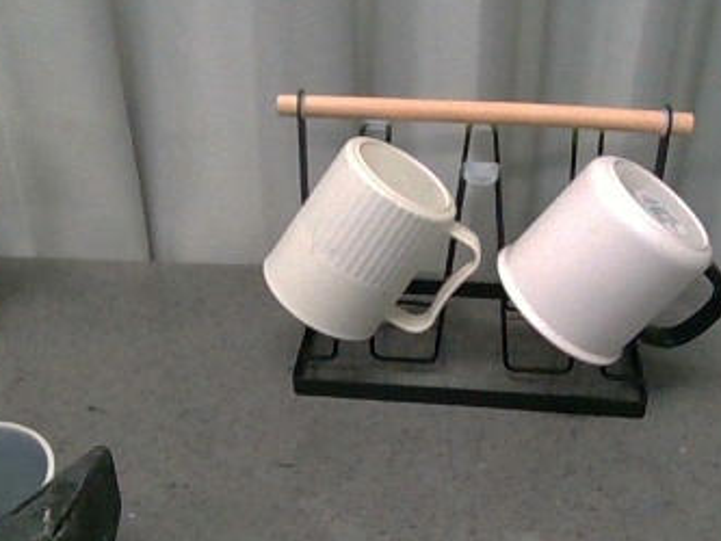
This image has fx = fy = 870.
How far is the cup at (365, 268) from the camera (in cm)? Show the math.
True size: about 11.4 cm
Edges: (320, 332), (432, 175)
Size in pixels = sqrt((432 - 320)^2 + (332 - 175)^2) = 193 px
Depth = focal length * true size / size in pixels = 870 * 11.4 / 193 = 51.4 cm
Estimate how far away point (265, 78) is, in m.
0.617
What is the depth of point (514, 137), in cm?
57.3
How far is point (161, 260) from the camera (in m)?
0.724
